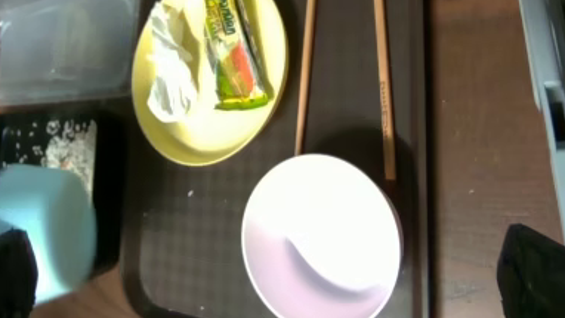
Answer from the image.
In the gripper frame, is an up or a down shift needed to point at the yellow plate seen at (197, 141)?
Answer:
down
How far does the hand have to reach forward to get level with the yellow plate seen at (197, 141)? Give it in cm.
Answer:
32.4 centimeters
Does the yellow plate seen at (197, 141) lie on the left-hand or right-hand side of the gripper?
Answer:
left
